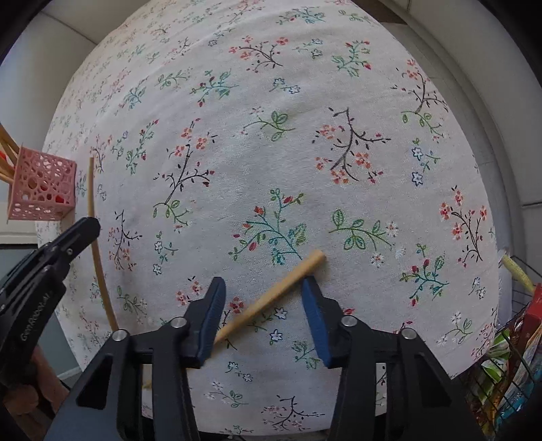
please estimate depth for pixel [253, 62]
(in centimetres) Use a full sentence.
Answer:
From where the picture was taken, pixel [253, 62] is about 13 centimetres away.
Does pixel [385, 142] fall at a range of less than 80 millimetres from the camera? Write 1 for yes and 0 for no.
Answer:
0
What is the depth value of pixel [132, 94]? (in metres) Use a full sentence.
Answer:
Seen from the camera, pixel [132, 94] lies at a depth of 0.17 metres.
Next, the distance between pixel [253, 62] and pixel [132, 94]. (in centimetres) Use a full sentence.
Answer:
Pixel [253, 62] and pixel [132, 94] are 15 centimetres apart.
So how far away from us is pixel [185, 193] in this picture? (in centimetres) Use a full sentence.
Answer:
From where the picture was taken, pixel [185, 193] is about 14 centimetres away.
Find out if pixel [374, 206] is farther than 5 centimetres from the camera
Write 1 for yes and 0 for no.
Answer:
1
